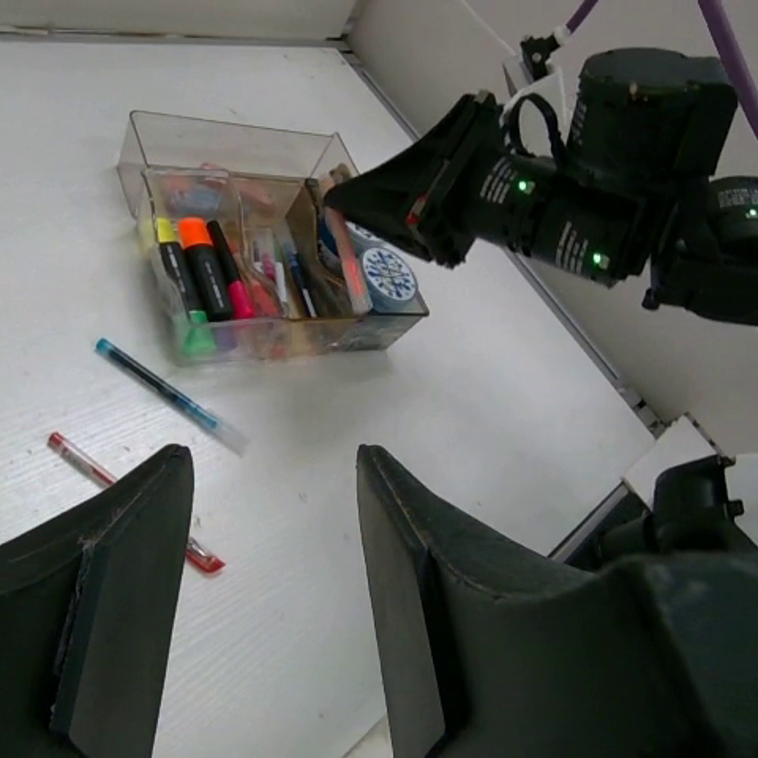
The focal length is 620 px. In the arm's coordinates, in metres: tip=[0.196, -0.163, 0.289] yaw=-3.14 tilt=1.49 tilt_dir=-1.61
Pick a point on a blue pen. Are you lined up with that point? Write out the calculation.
Blue pen: at (202, 417)
Going straight down, the gripper lands at: (93, 659)
Offset right in the picture ≈ 0.052 m
Offset up in the picture ≈ 0.179 m
Picture right, in the arm's axes = (cos(yaw), sin(yaw)) = (cos(-3.14), sin(-3.14)) = (-1.000, -0.002)
Picture up, in the arm's axes = (-sin(yaw), cos(yaw)) = (0.002, -1.000)
Move = offset right × picture right + offset up × picture up = 0.052 × (-1.000, -0.002) + 0.179 × (0.002, -1.000) = (-0.052, -0.179) m
Target = tip + move = (0.196, -0.163) + (-0.052, -0.179) = (0.144, -0.342) m
Length of the move = √((-0.052)² + (-0.179)²) = 0.186 m
Lined up (within 0.02 m)? 0.186 ≥ 0.02, so no
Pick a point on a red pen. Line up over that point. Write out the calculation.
Red pen: at (62, 446)
Going straight down, the gripper lands at: (93, 659)
Offset right in the picture ≈ -0.044 m
Offset up in the picture ≈ 0.133 m
Picture right, in the arm's axes = (cos(yaw), sin(yaw)) = (cos(-3.14), sin(-3.14)) = (-1.000, -0.002)
Picture up, in the arm's axes = (-sin(yaw), cos(yaw)) = (0.002, -1.000)
Move = offset right × picture right + offset up × picture up = -0.044 × (-1.000, -0.002) + 0.133 × (0.002, -1.000) = (0.044, -0.133) m
Target = tip + move = (0.196, -0.163) + (0.044, -0.133) = (0.240, -0.296) m
Length of the move = √(0.044² + (-0.133)²) = 0.140 m
Lined up already (within 0.02 m)? 0.140 ≥ 0.02, so no
